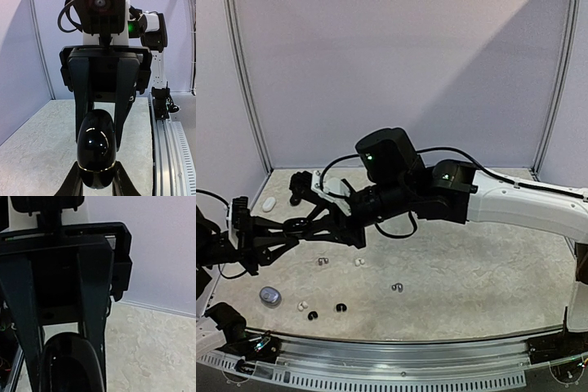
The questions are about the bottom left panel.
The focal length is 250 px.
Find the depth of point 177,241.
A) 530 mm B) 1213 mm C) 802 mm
A)
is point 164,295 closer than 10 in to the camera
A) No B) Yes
A)
